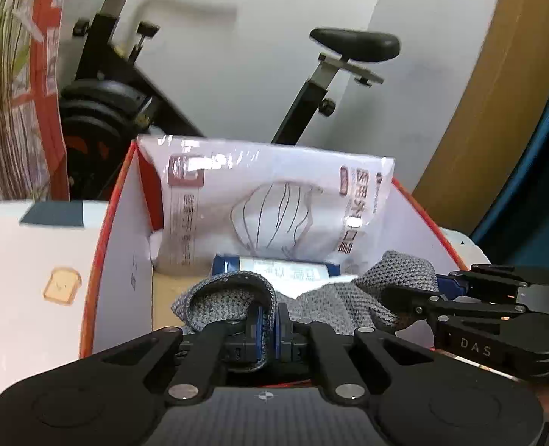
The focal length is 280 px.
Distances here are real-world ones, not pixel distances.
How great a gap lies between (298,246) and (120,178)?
0.18 m

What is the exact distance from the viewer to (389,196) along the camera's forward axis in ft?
1.12

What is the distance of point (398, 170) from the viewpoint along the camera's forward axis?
29.61 inches

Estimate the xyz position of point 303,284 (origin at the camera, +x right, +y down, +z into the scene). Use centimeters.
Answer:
(2.7, 5.7, 25.8)

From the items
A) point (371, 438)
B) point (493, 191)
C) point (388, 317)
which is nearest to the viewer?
point (371, 438)

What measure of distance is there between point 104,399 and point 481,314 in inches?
7.36

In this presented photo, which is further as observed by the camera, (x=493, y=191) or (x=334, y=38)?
(x=493, y=191)

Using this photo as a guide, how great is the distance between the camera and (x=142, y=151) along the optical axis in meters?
0.23

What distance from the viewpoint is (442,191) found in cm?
61.1

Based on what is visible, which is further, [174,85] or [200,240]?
[174,85]

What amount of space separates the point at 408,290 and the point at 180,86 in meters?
0.95

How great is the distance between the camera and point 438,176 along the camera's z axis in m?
0.61

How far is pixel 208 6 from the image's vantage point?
706mm

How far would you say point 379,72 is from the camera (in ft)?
2.68

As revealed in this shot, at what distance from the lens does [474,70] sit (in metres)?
0.46

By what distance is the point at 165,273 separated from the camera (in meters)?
0.28

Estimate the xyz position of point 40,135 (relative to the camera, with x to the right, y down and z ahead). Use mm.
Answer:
(-458, -183, 396)

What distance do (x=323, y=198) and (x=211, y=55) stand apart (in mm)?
811

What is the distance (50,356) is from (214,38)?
95.7 cm

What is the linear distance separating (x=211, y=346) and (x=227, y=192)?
0.18 metres

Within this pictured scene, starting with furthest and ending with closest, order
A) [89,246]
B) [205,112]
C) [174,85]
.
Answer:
1. [205,112]
2. [174,85]
3. [89,246]

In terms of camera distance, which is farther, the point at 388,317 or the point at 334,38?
the point at 334,38

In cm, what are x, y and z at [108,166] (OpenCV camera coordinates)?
(-45.4, -16.4, 67.4)
